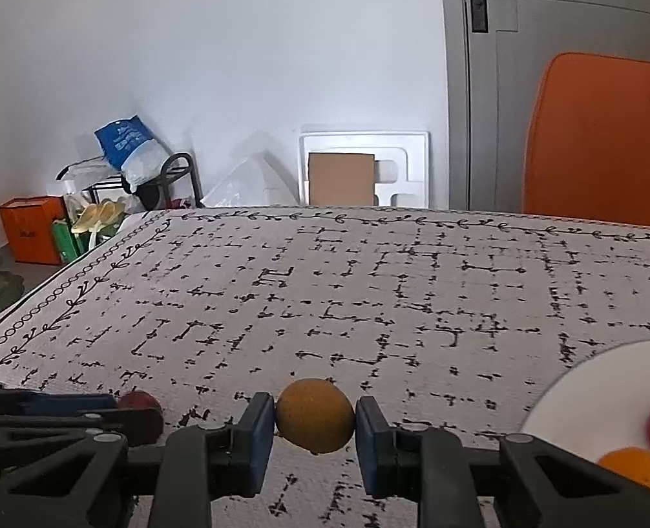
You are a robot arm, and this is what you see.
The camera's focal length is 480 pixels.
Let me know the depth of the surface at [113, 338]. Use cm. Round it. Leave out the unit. 32
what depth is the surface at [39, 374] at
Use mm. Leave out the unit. 280
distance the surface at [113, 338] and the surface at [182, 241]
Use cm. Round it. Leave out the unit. 16
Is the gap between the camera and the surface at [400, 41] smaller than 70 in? yes
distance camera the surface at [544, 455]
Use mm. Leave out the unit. 78
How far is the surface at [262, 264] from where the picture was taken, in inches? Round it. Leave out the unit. 16
